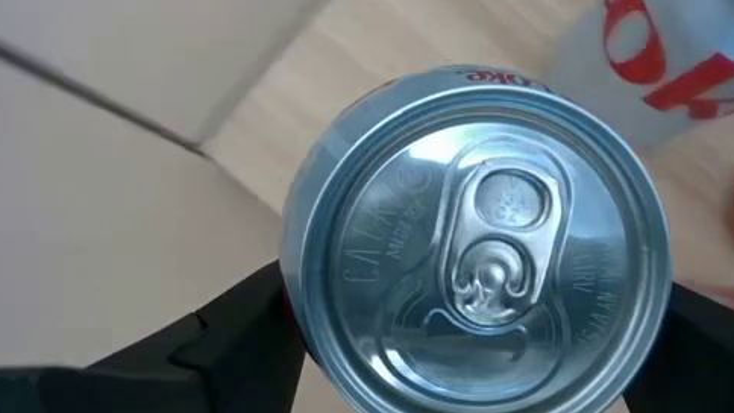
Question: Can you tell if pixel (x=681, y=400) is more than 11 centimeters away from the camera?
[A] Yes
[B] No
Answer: [B]

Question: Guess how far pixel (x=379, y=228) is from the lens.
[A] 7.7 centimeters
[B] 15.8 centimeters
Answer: [A]

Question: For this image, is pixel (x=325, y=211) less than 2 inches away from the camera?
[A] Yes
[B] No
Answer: [B]

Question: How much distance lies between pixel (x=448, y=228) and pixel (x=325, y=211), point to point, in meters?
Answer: 0.019 meters

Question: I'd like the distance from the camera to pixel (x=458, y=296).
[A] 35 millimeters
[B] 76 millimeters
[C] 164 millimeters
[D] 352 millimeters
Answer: [B]

